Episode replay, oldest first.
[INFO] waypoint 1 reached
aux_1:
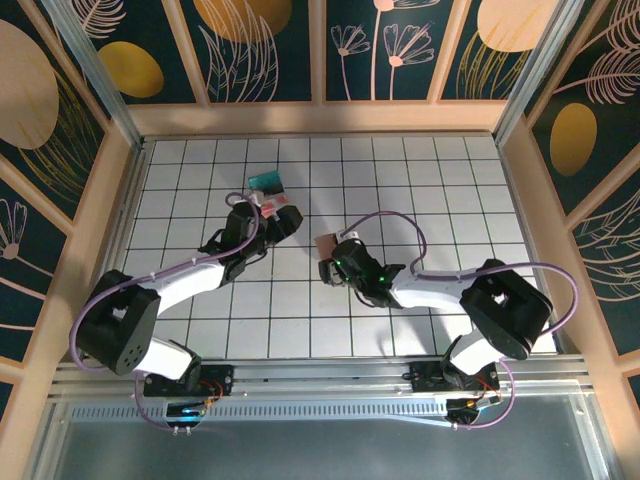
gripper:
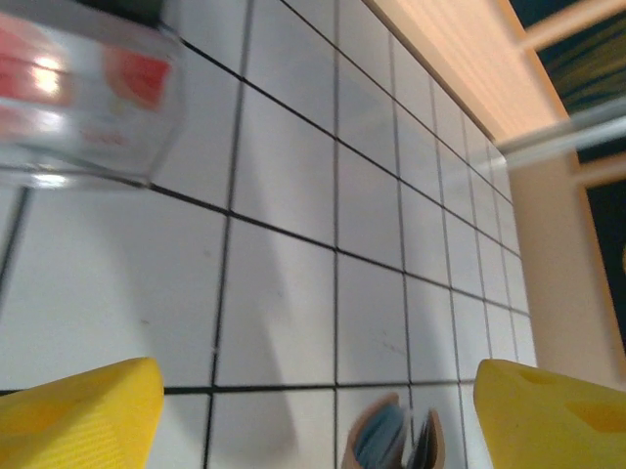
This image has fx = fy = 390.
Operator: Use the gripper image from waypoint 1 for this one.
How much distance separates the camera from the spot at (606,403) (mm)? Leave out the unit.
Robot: 71
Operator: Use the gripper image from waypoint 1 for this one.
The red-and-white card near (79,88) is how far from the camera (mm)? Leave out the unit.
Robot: 144
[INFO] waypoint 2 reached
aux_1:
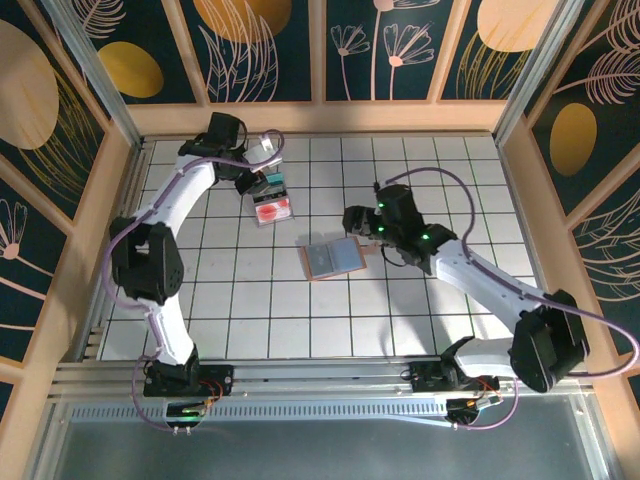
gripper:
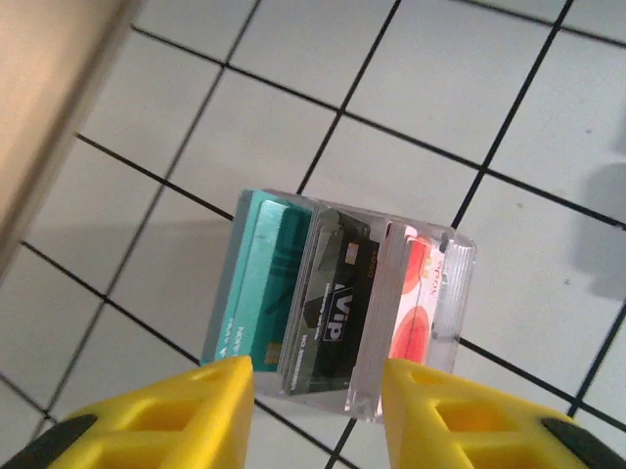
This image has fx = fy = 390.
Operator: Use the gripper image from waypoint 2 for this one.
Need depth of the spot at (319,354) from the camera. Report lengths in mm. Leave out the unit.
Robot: 198
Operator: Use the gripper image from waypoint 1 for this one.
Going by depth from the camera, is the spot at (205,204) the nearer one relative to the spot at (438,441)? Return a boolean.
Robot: false
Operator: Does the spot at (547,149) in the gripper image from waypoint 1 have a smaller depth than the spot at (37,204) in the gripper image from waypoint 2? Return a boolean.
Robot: false
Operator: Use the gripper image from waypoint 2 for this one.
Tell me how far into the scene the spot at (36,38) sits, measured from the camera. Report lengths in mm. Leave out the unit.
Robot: 297
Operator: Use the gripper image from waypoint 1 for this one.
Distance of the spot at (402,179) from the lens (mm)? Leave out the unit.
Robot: 408
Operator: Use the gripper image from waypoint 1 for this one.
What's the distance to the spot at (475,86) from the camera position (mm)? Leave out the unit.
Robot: 610
